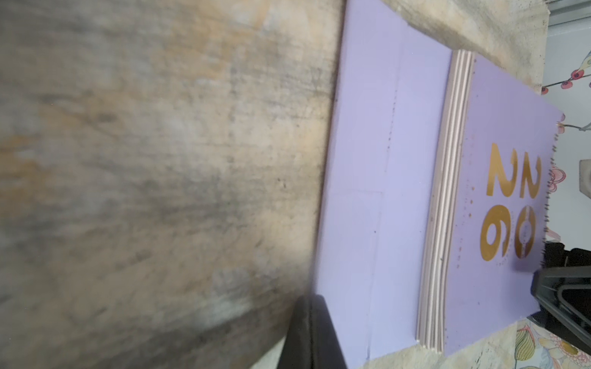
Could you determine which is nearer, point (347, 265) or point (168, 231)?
point (168, 231)

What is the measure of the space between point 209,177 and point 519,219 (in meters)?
0.22

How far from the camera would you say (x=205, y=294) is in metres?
0.08

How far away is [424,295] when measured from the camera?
13.6 cm

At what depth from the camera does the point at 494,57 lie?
0.691 ft

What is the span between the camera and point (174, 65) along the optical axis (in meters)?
0.06

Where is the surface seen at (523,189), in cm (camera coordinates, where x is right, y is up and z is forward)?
(16.8, -0.4, 17.7)

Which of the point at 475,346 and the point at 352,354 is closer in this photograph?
the point at 352,354

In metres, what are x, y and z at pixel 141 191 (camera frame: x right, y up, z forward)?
(-0.036, -0.001, 0.064)

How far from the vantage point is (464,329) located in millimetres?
144

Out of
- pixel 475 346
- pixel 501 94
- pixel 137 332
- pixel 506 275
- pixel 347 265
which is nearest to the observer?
pixel 137 332

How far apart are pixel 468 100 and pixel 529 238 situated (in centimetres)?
13.3

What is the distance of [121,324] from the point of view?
6.5cm

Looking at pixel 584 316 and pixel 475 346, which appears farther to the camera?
pixel 475 346

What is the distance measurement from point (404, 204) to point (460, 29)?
128 mm

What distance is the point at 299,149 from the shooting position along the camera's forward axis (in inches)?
3.53

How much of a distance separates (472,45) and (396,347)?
0.20 meters

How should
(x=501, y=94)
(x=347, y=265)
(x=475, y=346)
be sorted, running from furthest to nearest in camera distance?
(x=475, y=346), (x=501, y=94), (x=347, y=265)

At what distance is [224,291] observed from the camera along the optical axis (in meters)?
0.08

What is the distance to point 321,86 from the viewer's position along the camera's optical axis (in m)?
0.09

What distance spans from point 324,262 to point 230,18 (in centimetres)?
8.3

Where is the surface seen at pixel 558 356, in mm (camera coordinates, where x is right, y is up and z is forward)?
(477, -291, 450)

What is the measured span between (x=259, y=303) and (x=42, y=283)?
0.05 m
